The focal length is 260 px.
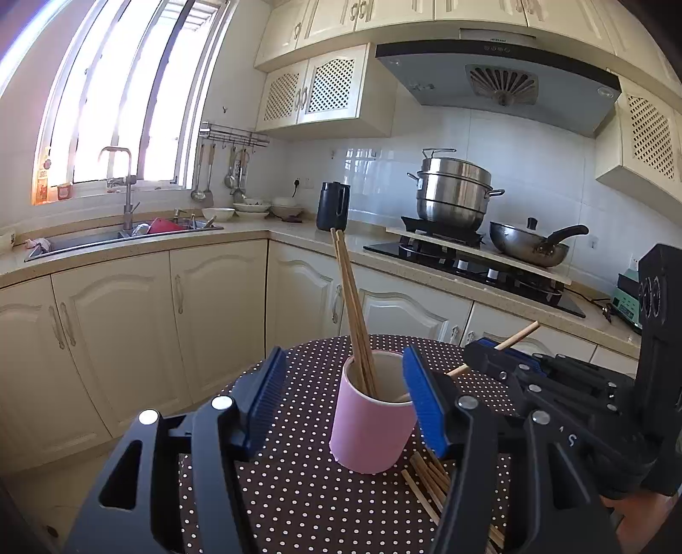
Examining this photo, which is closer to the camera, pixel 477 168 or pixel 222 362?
pixel 477 168

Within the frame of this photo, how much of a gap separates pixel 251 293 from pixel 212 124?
944mm

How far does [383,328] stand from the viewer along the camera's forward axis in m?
0.80

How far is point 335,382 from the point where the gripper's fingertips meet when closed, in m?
0.24

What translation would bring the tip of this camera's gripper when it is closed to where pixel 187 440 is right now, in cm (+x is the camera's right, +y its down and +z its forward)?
(-4.8, 1.3, -7.0)

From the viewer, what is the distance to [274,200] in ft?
4.79

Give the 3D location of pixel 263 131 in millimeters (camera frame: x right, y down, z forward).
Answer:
(-466, -896, 1290)

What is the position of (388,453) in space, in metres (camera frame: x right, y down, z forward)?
(0.043, 0.157, 0.207)

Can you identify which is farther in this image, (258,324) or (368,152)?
(368,152)

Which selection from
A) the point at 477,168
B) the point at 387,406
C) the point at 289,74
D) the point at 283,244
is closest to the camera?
the point at 387,406

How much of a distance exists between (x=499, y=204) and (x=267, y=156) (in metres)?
1.32

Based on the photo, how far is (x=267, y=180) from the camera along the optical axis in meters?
1.50

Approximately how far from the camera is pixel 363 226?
4.516 ft

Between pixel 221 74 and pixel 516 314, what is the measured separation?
5.589ft

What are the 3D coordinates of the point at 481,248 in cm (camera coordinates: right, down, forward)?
(45.2, -12.0, 76.7)

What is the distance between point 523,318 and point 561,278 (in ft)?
0.65

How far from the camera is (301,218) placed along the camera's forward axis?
157.4 centimetres

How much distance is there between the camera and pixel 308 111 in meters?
1.08

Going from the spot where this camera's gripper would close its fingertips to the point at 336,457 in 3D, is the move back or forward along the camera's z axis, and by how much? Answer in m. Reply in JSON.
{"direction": "forward", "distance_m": 0.095}

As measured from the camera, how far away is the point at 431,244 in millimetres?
858

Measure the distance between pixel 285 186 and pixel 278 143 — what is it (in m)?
0.30

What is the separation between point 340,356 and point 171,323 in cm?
65.6

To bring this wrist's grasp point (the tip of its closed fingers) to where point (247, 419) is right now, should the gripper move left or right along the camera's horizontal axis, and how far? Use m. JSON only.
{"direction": "left", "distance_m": 0.029}

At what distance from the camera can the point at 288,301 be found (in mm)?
1026

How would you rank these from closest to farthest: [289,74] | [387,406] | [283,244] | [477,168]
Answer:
[387,406] < [477,168] < [283,244] < [289,74]

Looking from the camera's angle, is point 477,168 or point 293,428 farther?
point 477,168

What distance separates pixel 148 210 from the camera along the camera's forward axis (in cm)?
96.8
